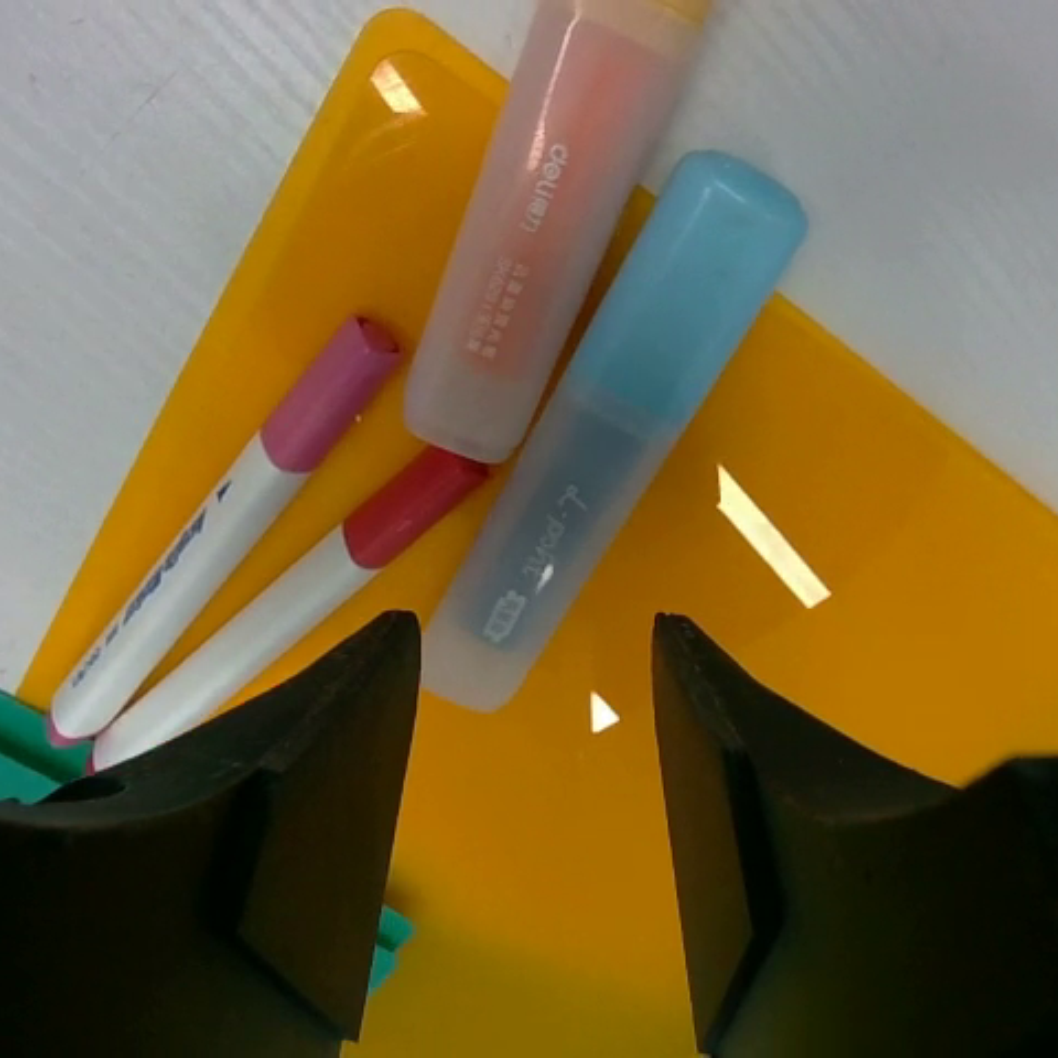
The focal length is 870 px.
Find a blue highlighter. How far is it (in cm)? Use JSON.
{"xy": [618, 441], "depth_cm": 15.0}
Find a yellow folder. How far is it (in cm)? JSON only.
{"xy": [915, 574], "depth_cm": 18.3}
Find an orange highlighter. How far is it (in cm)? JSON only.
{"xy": [552, 210], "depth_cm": 13.4}
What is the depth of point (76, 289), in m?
0.153
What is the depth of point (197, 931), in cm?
6.2
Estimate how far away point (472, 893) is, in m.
0.227
